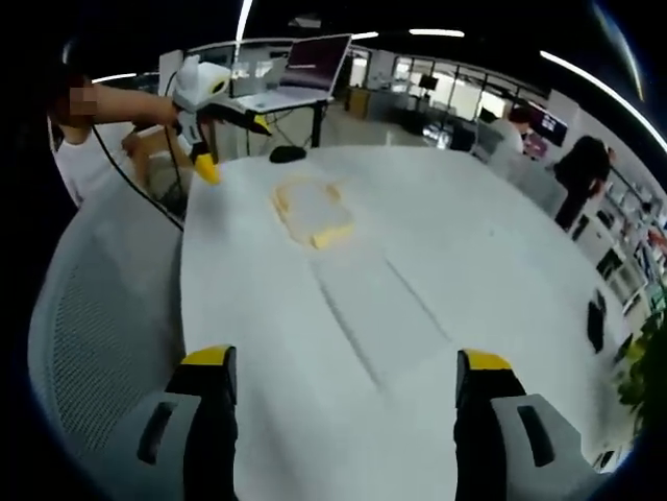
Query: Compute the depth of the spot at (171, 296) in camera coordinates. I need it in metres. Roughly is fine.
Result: 0.24m
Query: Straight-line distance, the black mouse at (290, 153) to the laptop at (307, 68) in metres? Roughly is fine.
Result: 0.40m
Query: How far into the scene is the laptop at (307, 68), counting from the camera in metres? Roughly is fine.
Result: 0.57m
